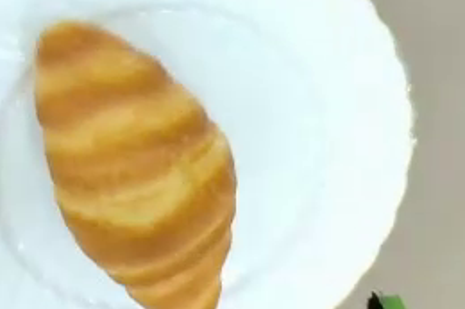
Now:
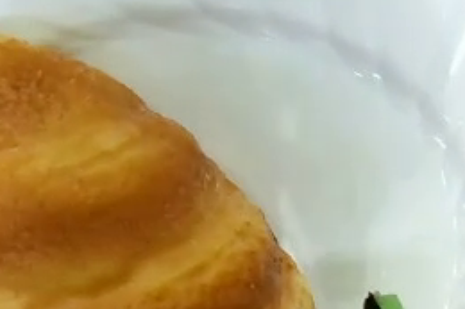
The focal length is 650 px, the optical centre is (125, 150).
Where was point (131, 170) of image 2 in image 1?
[135, 73]
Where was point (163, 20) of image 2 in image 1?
[141, 8]
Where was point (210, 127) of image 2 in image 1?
[167, 60]
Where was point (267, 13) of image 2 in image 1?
[190, 1]
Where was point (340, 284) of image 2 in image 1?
[246, 145]
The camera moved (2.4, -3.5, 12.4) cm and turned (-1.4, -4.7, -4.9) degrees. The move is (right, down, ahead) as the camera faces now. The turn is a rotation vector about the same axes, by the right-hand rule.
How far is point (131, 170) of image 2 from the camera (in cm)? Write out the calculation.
In image 1: (135, 73)
Lens distortion: small
With the camera's turn undone = (135, 73) rotated by (1.4, 4.7, 4.9) degrees = (196, 60)
Shift in y = 60 - 170 = -110 px
Pixels from centre = 60 - 150 = -90 px
Depth = (focal length × move down - pixels from centre × move ahead) / shift = (650 × (-3.5) - (-90) × 12.4) / (-110) = (-2275 - (-1116)) / (-110) = -1159 / (-110) = 10.5 cm
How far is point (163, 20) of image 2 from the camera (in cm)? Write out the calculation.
In image 1: (141, 8)
Lens distortion: small
With the camera's turn undone = (141, 8) rotated by (1.4, 4.7, 4.9) degrees = (208, -5)
Shift in x = 208 - 163 = 45 px
Pixels from centre = 208 - 125 = 83 px
Depth = (focal length × move right - pixels from centre × move ahead) / shift = (650 × 2.4 - 83 × 12.4) / 45 = (1560 - 1029.2) / 45 = 530.8 / 45 = 11.8 cm
